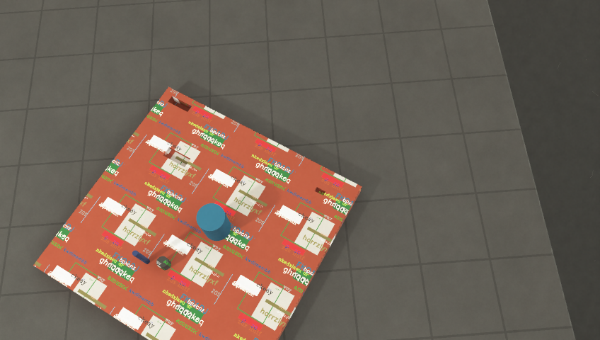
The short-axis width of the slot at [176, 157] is 9 millimeters.
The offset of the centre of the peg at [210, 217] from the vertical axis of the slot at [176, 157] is 73 millimeters.
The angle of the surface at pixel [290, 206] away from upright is 90 degrees.
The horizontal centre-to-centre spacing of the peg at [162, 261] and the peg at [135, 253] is 15 millimeters.
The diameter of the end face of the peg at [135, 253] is 4 millimeters.
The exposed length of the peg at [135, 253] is 30 millimeters.
